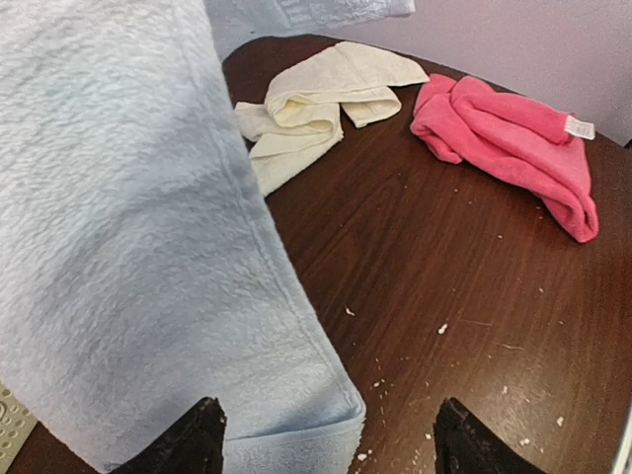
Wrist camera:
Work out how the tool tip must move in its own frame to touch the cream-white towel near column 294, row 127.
left: 3.3 cm, up: 6.6 cm and forward: 26.3 cm
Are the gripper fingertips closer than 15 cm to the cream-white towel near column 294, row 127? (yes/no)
no
